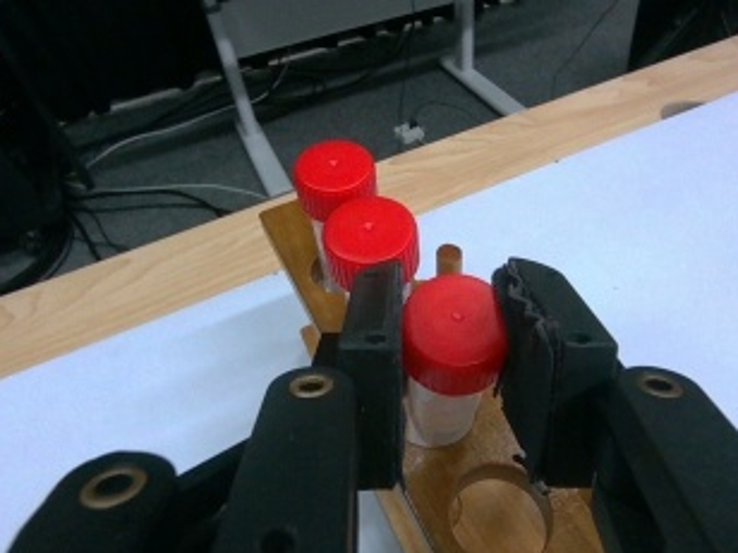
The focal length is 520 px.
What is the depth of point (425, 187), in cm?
37.6
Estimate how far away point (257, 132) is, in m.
1.573
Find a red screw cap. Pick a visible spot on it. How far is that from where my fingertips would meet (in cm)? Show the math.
Where the fingertips would meet: at (449, 322), depth ~ 11.4 cm
Red screw cap: at (372, 231), depth ~ 10.1 cm
Ahead = object depth - fingertip depth = 10.1 - 11.4 = -1.3 cm
Right of the fingertips ~ -1.6 cm
Down from the fingertips ~ -1.8 cm
Straight-line distance = sqrt(ahead**2 + right**2 + down**2) = sqrt((-1.3)**2 + (-1.6)**2 + (-1.8)**2) = 2.7 cm
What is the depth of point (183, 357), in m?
0.265
